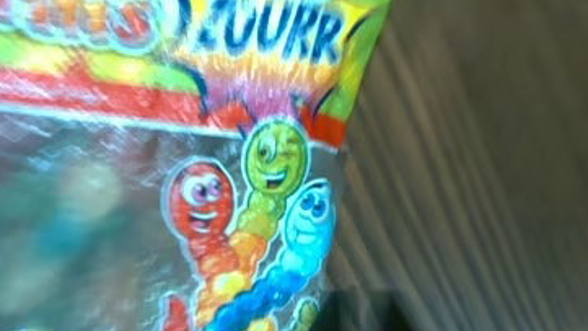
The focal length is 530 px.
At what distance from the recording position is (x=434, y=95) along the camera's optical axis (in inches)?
6.84

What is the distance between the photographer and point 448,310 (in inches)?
7.31

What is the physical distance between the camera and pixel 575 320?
194 millimetres

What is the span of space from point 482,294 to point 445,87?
0.076 m

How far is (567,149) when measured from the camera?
0.602ft

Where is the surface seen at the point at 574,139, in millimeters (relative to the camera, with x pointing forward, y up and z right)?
(183, 9, 103)

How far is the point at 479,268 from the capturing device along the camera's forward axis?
0.185 meters

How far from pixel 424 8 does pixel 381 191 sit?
63 mm

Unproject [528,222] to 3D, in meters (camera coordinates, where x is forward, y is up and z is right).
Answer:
(0.185, -0.021, 0.085)

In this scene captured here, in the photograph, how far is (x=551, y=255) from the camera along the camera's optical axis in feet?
0.617

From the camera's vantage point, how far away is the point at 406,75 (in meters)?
0.172

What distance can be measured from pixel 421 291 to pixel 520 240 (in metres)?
0.041

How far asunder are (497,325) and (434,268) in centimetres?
3.4

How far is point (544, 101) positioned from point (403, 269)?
0.258 ft

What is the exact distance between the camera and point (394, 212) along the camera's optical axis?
6.99 inches

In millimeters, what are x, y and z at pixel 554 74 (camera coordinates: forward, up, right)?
(179, 33, 94)

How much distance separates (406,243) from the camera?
180mm

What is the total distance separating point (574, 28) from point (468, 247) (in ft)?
0.289
